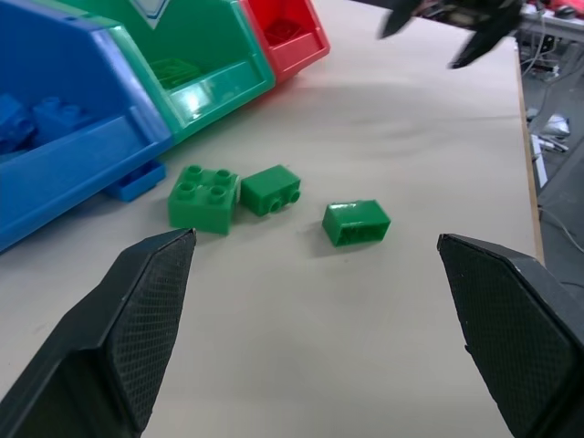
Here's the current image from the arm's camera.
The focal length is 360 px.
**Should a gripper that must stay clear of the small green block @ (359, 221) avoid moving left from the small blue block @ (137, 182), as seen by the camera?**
No.

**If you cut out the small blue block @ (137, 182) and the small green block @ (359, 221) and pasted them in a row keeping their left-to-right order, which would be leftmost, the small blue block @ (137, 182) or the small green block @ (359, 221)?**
The small blue block.

